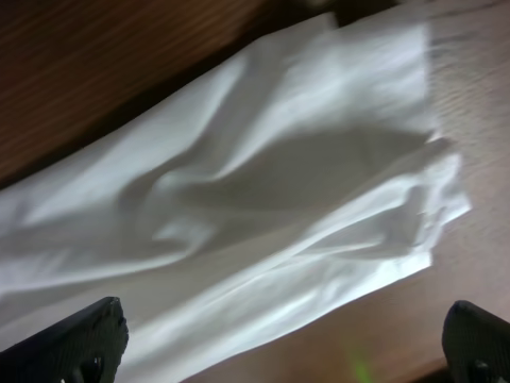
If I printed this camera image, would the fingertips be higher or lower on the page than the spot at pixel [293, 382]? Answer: The fingertips are higher in the camera image.
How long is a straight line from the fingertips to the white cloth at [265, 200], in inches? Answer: Distance is 2.7 inches.
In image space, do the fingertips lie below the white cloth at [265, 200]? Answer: Yes.
